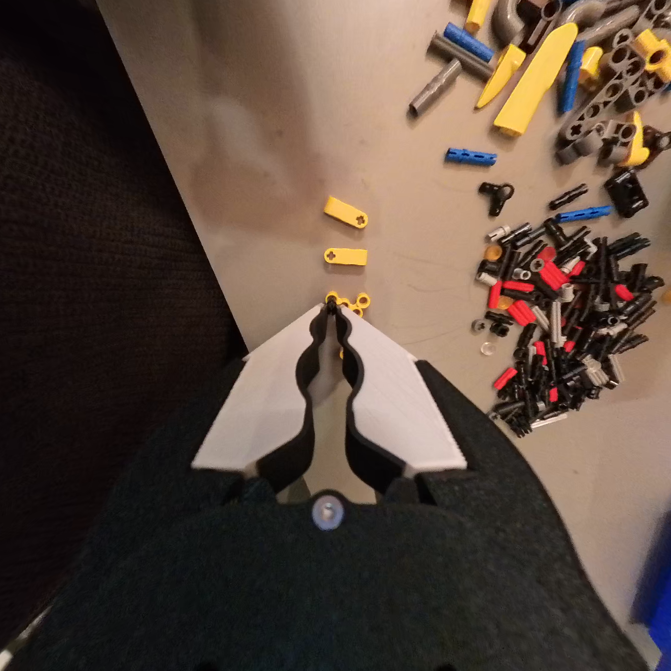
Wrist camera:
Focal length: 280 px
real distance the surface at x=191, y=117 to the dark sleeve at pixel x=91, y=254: 8.2 centimeters
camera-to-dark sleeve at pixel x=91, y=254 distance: 13.0 centimeters
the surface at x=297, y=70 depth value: 13.1 centimeters
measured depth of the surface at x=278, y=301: 16.9 centimeters
